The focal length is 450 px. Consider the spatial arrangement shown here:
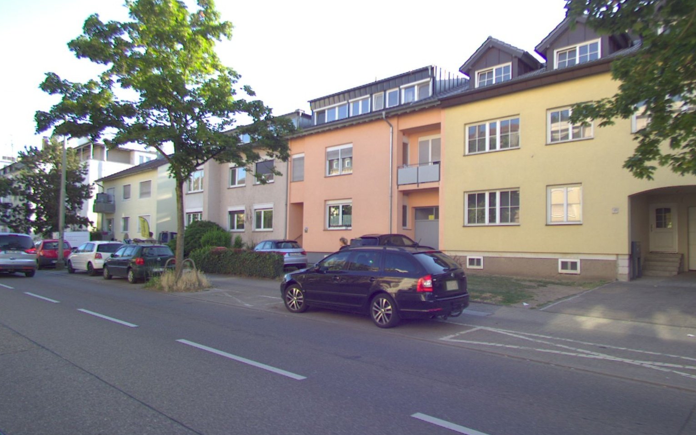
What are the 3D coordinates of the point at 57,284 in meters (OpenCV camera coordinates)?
(-9.89, 2.23, 15.93)

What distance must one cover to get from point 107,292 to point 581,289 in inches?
548

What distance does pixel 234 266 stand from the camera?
19049mm

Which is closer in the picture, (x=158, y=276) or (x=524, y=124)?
(x=158, y=276)

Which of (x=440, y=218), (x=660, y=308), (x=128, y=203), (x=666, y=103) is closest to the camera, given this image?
(x=666, y=103)

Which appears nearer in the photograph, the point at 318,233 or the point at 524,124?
the point at 524,124

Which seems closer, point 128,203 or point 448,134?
point 448,134

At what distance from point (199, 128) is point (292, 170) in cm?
1608

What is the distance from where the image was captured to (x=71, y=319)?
8607 millimetres

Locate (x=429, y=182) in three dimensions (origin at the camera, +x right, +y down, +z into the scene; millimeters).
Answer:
(3856, -1606, 21298)

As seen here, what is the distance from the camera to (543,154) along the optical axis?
17547 mm

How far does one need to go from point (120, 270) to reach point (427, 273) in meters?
13.5

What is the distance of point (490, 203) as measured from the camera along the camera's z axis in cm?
1932

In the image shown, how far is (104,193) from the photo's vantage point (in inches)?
1977

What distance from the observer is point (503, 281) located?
15.2 meters

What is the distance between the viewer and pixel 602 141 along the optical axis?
16.1 m

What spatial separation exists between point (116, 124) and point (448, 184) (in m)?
13.3

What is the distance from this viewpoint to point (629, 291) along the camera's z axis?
12518mm

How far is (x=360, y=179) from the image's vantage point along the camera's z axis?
2424 centimetres

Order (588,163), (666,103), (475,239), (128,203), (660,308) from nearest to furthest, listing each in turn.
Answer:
1. (666,103)
2. (660,308)
3. (588,163)
4. (475,239)
5. (128,203)

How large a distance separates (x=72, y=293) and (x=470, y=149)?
51.6 ft

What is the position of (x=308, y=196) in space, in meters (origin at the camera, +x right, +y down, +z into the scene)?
(-2.30, -1.19, 27.06)

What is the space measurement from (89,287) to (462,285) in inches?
482
